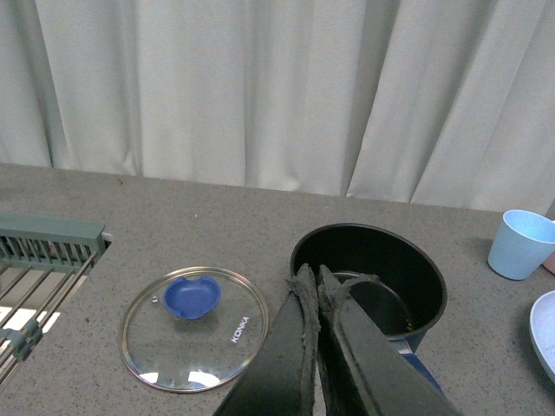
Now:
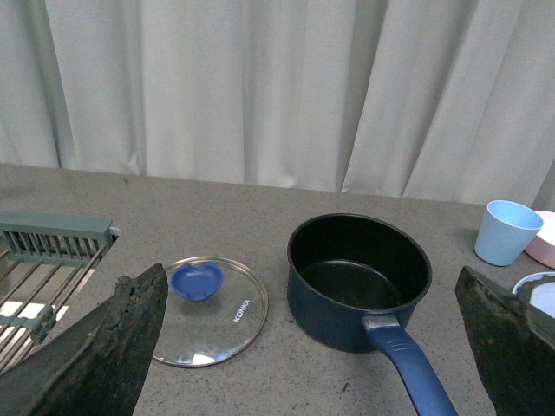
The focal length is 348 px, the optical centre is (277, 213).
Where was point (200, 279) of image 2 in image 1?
[196, 295]
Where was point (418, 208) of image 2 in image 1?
[427, 214]
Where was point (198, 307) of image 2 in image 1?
[193, 323]
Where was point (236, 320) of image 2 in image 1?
[234, 340]
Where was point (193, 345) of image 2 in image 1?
[187, 367]
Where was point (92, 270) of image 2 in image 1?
[84, 277]
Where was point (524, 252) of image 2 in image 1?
[541, 266]
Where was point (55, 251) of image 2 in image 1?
[45, 256]
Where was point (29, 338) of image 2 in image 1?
[12, 355]
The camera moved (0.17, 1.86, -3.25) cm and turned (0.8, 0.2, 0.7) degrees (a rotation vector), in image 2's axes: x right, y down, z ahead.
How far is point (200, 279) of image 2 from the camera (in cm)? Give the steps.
In image 1: (196, 295)
Lens distortion: small
With the camera's turn undone = (196, 295) rotated by (-0.8, -0.2, -0.7) degrees = (195, 301)
Disparity in y = 301 - 279 = 22 px
Pixels from centre = 301 - 213 = 88 px
Depth = (focal length × move down - pixels from centre × move ahead) / disparity = (348 × 1.86 - 88 × (-3.25)) / 22 = (647.28 - (-286)) / 22 = 933.28 / 22 = 42.4 cm
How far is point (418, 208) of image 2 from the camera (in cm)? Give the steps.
In image 1: (427, 214)
Lens distortion: small
With the camera's turn undone = (427, 214) rotated by (-0.8, -0.2, -0.7) degrees = (426, 217)
Disparity in y = 217 - 208 = 9 px, too small to triangulate
Estimated depth ≈ 68.2 cm
